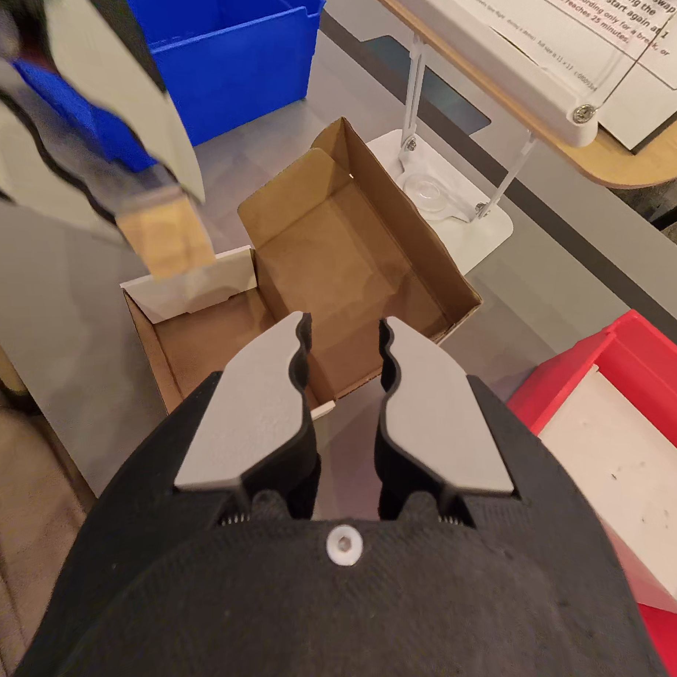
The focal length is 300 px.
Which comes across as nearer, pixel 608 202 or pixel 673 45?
pixel 673 45

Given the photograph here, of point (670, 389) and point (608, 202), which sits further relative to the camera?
point (608, 202)

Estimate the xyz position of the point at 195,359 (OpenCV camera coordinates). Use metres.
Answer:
(-0.128, 0.019, 0.269)

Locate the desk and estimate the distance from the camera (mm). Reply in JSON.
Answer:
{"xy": [533, 290], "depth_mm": 370}

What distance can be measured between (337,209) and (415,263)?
80 mm

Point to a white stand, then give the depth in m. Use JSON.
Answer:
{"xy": [476, 232], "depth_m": 0.385}

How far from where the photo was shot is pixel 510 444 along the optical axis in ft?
0.230

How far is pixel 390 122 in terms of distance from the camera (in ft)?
1.465

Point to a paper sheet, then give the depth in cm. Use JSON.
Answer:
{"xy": [641, 45], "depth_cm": 19.1}

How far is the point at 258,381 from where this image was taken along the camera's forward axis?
3.47 inches

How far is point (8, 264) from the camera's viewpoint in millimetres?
275

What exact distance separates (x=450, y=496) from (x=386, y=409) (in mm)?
26

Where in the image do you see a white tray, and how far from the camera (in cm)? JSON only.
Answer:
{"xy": [526, 83], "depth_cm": 21.0}

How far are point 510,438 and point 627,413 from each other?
0.290 metres

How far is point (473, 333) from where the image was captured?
33.1cm

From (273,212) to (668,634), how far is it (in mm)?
435

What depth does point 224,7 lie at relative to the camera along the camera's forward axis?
43.3cm

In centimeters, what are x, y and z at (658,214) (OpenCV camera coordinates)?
(182.2, -70.2, 166.1)

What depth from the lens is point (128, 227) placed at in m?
0.164

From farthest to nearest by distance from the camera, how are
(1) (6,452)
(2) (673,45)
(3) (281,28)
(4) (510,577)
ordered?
(3) (281,28) → (1) (6,452) → (2) (673,45) → (4) (510,577)

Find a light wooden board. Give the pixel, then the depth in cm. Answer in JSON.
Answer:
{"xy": [587, 167], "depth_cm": 21.7}

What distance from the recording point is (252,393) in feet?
0.276
